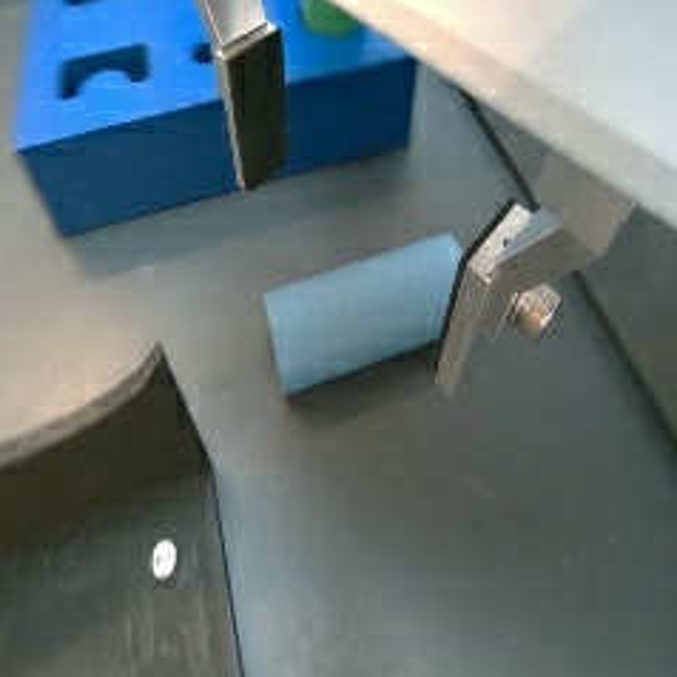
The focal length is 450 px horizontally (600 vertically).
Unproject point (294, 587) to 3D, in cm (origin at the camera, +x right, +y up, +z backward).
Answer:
(-1.8, -7.7, -18.3)

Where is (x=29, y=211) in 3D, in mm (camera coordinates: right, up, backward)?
(-196, 60, -274)

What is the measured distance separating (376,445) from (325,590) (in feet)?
0.177

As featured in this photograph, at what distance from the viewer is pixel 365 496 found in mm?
200

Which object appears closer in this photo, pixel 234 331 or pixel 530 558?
pixel 530 558

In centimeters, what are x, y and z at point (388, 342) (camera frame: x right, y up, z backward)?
(2.4, -0.2, -21.2)

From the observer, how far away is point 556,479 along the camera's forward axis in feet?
0.669

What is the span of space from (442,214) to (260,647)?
203 millimetres

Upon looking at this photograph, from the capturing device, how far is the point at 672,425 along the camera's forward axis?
0.207 meters

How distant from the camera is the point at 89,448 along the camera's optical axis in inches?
6.14

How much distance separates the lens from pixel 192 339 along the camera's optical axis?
0.235m

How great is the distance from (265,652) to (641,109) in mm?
176

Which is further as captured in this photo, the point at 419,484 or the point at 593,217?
the point at 419,484

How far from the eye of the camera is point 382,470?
8.06 inches

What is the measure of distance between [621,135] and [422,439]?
15.9cm

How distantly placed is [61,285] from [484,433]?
23.9 centimetres

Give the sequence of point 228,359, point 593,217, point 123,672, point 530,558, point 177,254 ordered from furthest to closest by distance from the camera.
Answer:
point 177,254
point 228,359
point 530,558
point 123,672
point 593,217

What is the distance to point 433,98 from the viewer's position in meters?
0.324

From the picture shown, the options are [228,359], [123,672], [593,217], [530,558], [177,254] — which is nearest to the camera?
[593,217]

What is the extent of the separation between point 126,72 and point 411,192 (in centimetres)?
18.7

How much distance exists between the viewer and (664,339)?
0.213m

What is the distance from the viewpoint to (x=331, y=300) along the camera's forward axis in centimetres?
21.0

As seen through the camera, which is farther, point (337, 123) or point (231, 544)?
point (337, 123)
